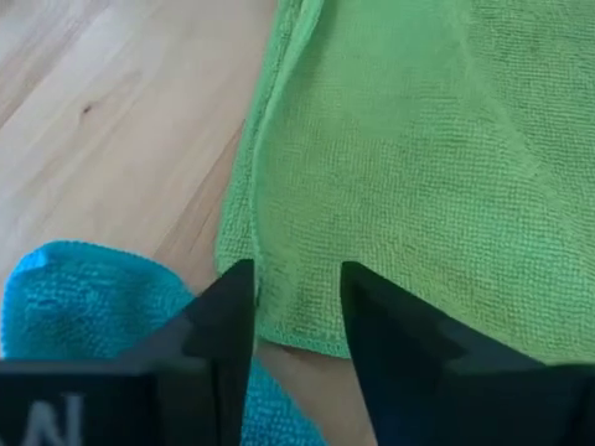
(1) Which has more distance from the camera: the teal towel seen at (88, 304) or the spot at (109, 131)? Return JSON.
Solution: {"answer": "spot at (109, 131)"}
